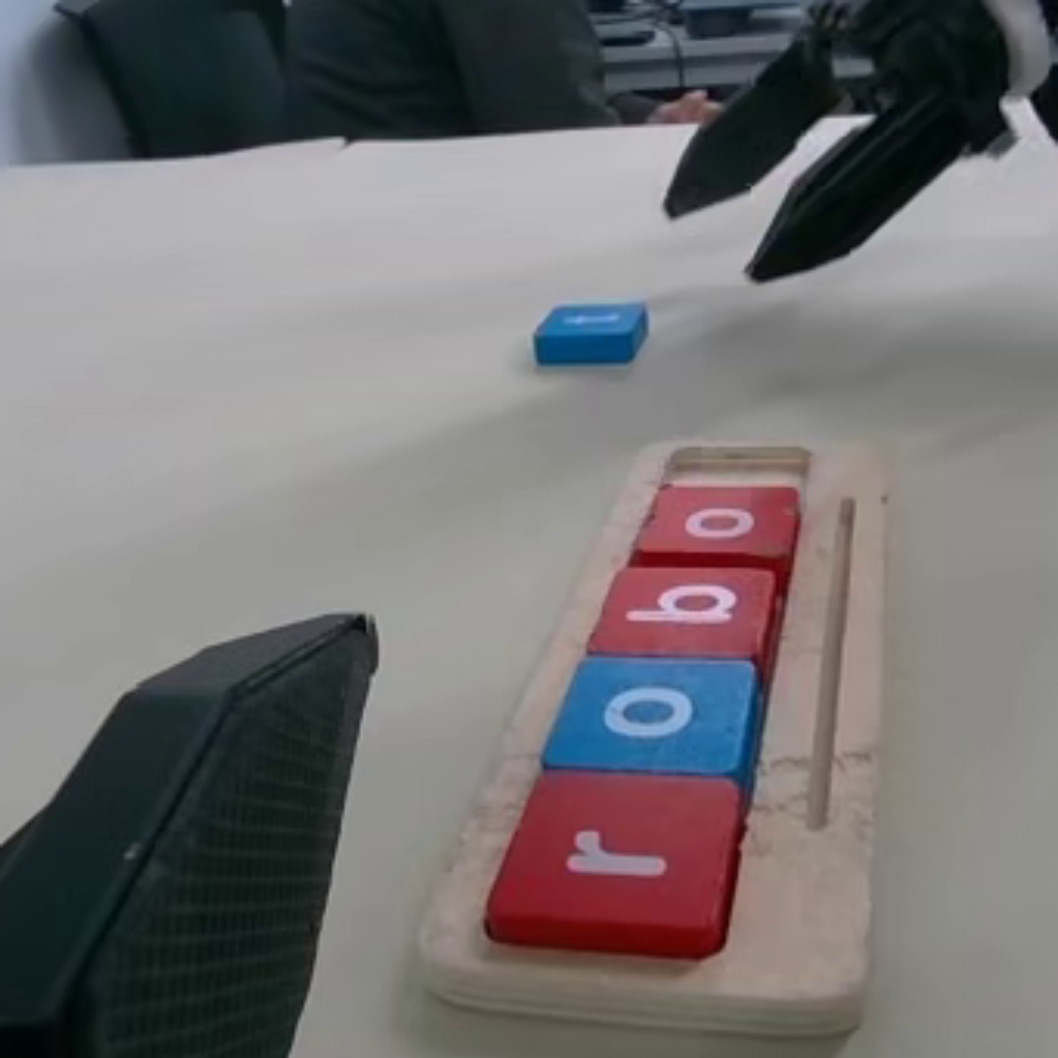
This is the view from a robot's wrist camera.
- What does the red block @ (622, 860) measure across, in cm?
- ~3.1 cm.
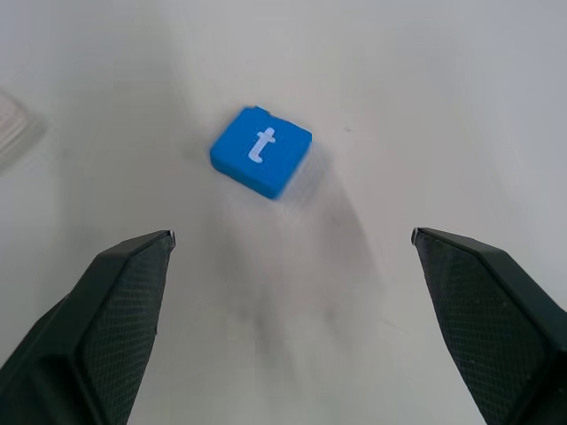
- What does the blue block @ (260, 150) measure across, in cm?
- ~3.5 cm.
